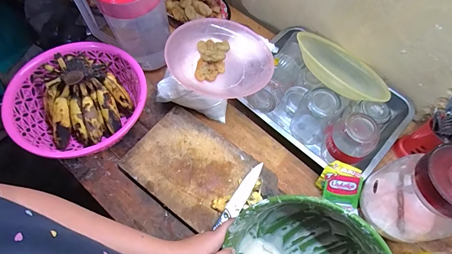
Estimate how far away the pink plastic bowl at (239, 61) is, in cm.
60.4
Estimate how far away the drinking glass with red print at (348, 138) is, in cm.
55.7
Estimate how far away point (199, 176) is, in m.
0.558
